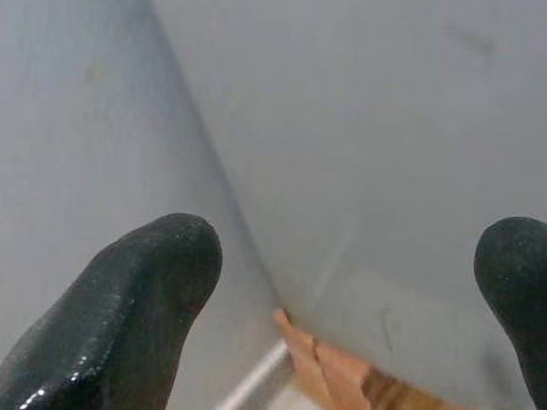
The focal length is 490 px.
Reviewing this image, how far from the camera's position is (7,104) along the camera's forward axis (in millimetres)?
536

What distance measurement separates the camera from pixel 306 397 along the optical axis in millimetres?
928

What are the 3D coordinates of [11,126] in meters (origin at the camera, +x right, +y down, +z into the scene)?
(-0.275, -0.083, 0.543)

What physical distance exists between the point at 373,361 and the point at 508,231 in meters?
0.647

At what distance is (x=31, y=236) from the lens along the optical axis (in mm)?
590

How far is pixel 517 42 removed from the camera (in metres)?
0.265

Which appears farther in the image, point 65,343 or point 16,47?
point 16,47

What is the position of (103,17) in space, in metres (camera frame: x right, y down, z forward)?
(-0.186, -0.207, 0.562)

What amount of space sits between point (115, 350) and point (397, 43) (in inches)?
11.94

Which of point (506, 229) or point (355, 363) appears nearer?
point (506, 229)

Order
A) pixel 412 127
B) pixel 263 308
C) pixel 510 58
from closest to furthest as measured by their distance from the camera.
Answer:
pixel 510 58 < pixel 412 127 < pixel 263 308

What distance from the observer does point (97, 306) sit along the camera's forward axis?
6.6 centimetres

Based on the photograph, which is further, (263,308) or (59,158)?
(263,308)

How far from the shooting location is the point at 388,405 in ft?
2.568

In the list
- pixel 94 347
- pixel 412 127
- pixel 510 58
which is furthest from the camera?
pixel 412 127

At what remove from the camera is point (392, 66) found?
13.15 inches

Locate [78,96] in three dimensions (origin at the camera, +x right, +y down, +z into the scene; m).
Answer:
(-0.219, -0.123, 0.576)

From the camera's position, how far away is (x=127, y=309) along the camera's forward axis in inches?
2.62

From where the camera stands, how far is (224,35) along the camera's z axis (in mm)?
437

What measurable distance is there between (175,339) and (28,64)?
1.760ft

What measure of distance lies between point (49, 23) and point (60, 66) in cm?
4.4

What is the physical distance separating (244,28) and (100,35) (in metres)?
0.230

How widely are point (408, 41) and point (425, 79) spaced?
0.092 ft
